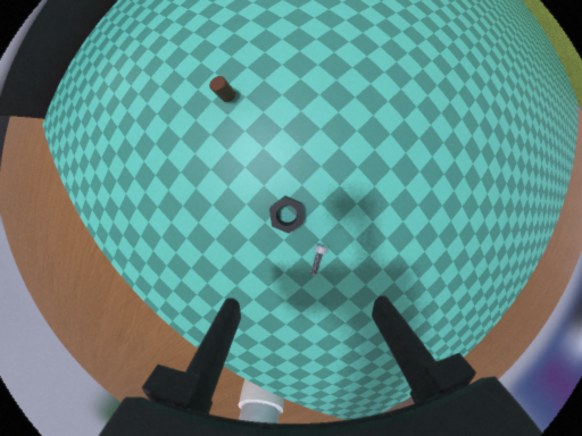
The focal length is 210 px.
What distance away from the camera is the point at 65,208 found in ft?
2.906

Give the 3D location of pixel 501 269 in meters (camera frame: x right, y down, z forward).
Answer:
(0.388, 0.095, 0.227)

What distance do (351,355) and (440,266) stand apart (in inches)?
7.39

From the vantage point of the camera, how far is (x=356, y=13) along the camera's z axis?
162 millimetres

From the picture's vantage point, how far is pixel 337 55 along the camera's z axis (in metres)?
0.179

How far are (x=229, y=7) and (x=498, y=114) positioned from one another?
1.414 ft

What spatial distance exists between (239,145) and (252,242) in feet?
0.349

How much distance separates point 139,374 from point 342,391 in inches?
86.62

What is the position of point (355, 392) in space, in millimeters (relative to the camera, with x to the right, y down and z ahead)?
(124, 337, 284)

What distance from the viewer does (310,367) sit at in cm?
26.6

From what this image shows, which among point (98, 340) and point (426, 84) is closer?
point (426, 84)

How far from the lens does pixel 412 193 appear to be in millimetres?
209

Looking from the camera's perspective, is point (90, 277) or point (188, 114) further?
point (90, 277)

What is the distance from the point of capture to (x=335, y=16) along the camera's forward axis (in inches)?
6.52

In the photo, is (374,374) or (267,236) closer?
(267,236)

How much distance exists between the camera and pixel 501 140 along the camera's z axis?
184 millimetres

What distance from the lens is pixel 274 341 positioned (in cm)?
25.5
